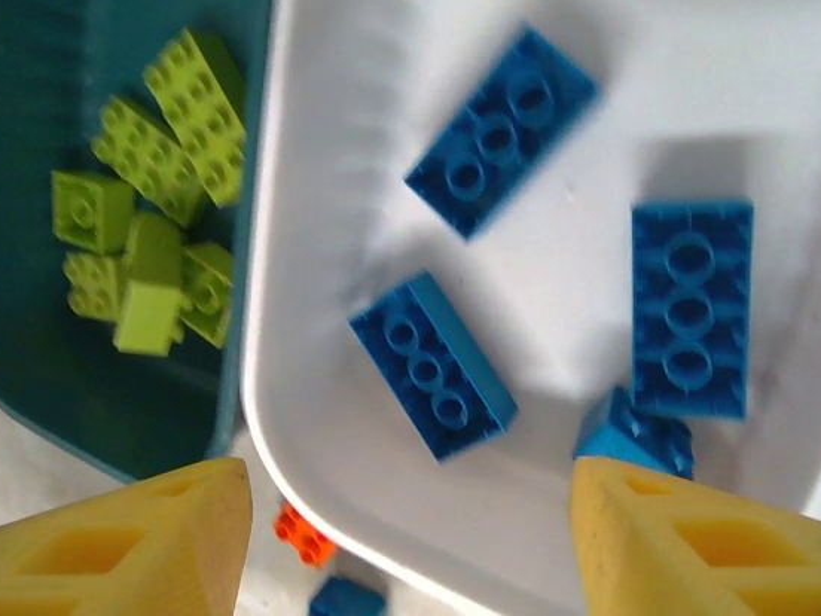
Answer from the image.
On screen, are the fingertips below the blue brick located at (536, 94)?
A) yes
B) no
A
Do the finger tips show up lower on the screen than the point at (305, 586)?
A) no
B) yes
A
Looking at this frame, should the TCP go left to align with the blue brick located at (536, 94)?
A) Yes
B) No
B
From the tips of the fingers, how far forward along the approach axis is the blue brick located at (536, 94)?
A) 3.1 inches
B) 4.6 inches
B
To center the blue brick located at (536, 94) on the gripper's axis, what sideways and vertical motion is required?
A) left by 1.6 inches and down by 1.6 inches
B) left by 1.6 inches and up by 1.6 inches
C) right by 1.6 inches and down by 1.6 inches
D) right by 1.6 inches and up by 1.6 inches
D
